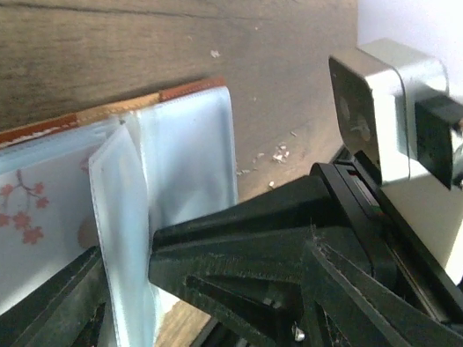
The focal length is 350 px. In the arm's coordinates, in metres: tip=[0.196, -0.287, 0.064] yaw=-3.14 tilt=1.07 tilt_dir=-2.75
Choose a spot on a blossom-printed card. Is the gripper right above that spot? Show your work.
Blossom-printed card: at (24, 214)
Spot straight below the gripper: (128, 243)
Gap right in the picture ~ -0.025 m
Gap up in the picture ~ 0.014 m
Picture right, in the arm's axes = (cos(yaw), sin(yaw)) = (cos(-3.14), sin(-3.14)) = (-1.000, -0.002)
Picture up, in the arm's axes = (-sin(yaw), cos(yaw)) = (0.002, -1.000)
Move = gap right * picture right + gap up * picture up = -0.025 * (-1.000, -0.002) + 0.014 * (0.002, -1.000) = (0.025, -0.014) m
Target = tip + move = (0.196, -0.287) + (0.025, -0.014) = (0.221, -0.301) m
Distance to move = sqrt(0.025**2 + (-0.014)**2) = 0.029 m
Lined up (within 0.02 m)? 0.029 >= 0.02, so no
